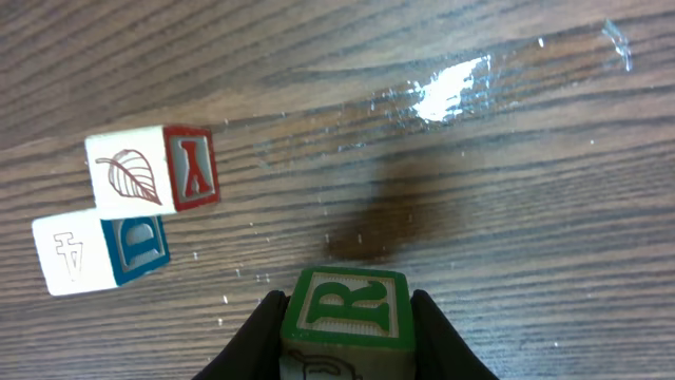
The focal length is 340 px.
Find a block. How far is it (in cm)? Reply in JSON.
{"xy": [348, 334], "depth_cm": 7.6}
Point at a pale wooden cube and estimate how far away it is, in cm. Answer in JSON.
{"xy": [153, 172], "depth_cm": 11.1}
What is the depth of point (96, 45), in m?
0.144
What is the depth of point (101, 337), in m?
0.161
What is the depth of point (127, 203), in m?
0.114
